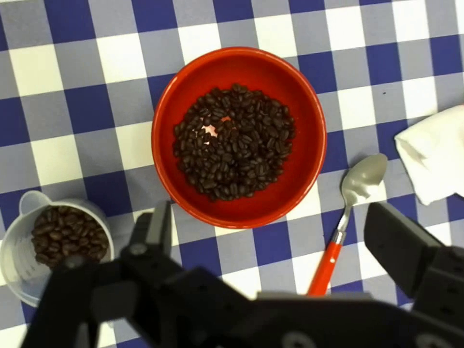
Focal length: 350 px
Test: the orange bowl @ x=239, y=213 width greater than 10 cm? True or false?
True.
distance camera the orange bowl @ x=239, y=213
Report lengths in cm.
Approx. 35.2 cm.
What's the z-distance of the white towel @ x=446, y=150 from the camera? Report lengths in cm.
Approx. 40.3 cm.
